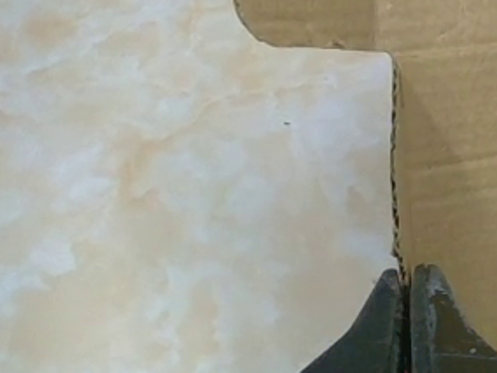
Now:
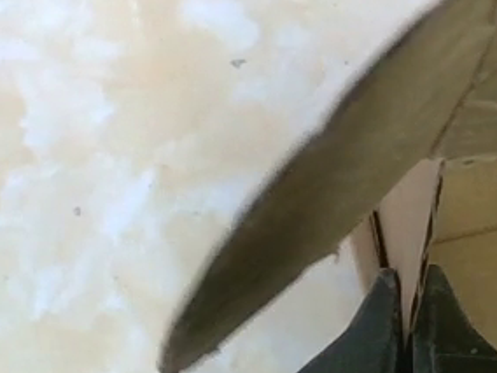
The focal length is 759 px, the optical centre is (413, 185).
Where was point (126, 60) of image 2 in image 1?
[294, 278]
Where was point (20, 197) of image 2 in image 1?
out of view
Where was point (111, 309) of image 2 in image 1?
out of view
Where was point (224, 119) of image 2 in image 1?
hidden
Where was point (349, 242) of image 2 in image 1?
out of view
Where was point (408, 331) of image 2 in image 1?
on the gripper
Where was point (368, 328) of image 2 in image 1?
on the gripper
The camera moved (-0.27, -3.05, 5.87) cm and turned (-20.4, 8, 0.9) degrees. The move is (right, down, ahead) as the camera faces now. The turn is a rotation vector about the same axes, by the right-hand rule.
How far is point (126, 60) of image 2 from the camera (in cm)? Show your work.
Match in image 1: (294, 278)
Lens distortion: small
Corrected for the turn = (294, 278) rotated by (20.4, -8, -0.9) degrees = (177, 5)
Disparity in y = 5 - 60 = -55 px
Pixels from centre = 5 - 185 = -180 px
Depth = (focal length * move down - pixels from centre * move ahead) / disparity = (759 * (-3.05) - (-180) * 5.87) / (-55) = (-2314.95 - (-1056.6)) / (-55) = -1258.35 / (-55) = 22.9 cm
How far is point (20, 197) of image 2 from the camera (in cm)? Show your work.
Match in image 1: out of view, so can't triangulate
Estimated depth: about 21.8 cm
